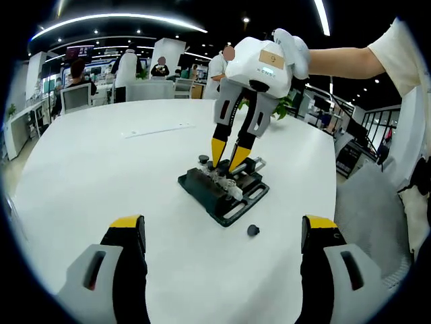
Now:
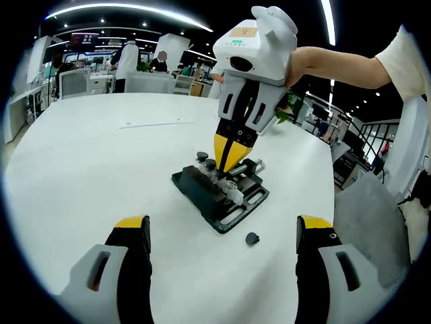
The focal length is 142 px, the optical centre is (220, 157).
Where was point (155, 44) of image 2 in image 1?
[152, 50]
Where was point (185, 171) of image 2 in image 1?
[189, 173]
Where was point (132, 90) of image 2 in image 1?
[133, 99]
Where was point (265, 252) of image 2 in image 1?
[266, 242]
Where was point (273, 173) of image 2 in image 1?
[274, 169]
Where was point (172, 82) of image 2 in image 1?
[171, 87]
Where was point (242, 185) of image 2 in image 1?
[241, 182]
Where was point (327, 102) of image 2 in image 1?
[328, 92]
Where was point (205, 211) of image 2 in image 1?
[209, 208]
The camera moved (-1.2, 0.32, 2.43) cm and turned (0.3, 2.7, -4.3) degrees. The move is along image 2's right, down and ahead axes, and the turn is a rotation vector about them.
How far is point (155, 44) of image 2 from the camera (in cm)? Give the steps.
Same point in image 1: (152, 50)
Lens distortion: too large to triangulate
Depth by eye: about 383.8 cm
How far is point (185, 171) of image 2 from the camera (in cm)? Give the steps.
Same point in image 1: (189, 173)
Lens distortion: small
Without the rotation = (189, 173) rotated by (-0.3, -2.7, 4.3) degrees = (181, 171)
Disparity in x = 181 - 185 = -4 px, too small to triangulate
Depth by eye: about 20.9 cm
